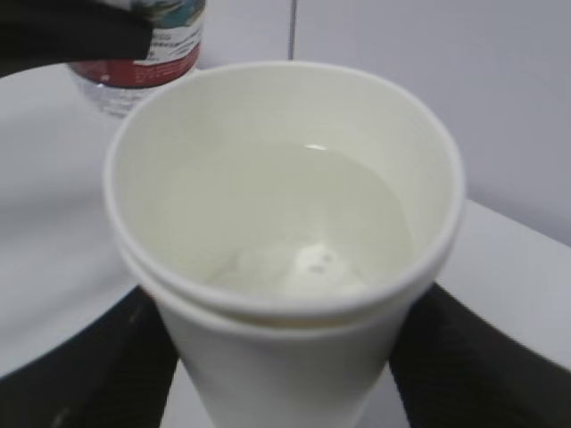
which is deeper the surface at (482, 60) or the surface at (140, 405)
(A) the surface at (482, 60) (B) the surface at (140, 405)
(A)
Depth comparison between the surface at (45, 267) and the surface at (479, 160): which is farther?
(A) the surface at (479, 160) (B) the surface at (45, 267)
(A)
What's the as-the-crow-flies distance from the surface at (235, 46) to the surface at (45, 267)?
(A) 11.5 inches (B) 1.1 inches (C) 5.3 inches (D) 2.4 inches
(A)
